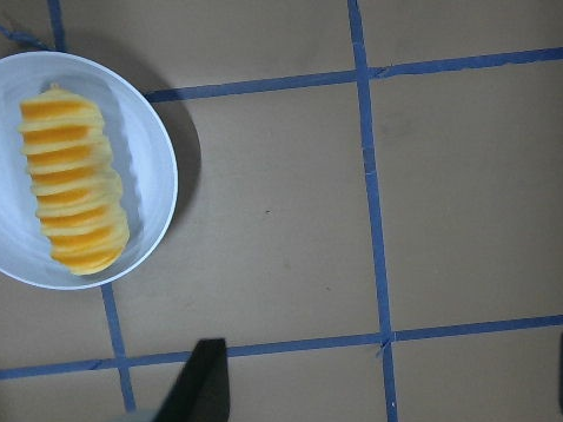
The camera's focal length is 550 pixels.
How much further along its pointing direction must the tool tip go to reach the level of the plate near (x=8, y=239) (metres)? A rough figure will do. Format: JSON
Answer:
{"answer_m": 0.31}
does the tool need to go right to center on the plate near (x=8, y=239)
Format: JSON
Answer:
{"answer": false}
